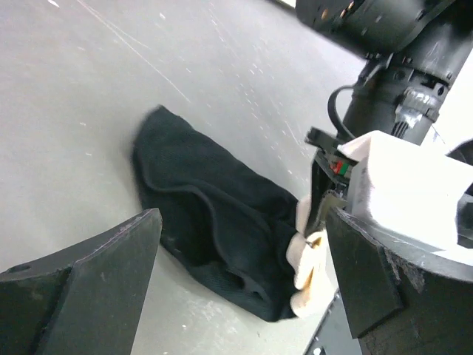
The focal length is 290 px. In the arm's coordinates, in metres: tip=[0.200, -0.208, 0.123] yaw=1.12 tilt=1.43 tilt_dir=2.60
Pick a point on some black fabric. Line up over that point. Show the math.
Black fabric: pixel (229, 218)
Spot straight below the gripper: (169, 261)
Error right in the picture ≈ 0.046 m
Error up in the picture ≈ 0.042 m
Picture right, in the arm's axes = (cos(yaw), sin(yaw)) = (cos(1.12), sin(1.12)) = (0.436, 0.900)
Picture up, in the arm's axes = (-sin(yaw), cos(yaw)) = (-0.900, 0.436)
Move = error right · picture right + error up · picture up = 0.046 · (0.436, 0.900) + 0.042 · (-0.900, 0.436) = (-0.018, 0.060) m
New position = tip + move = (0.200, -0.208) + (-0.018, 0.060) = (0.182, -0.148) m
Length of the move = √((-0.018)² + 0.060²) = 0.063 m
Lined up to begin with (within 0.02 m)? 0.063 ≥ 0.02, so no
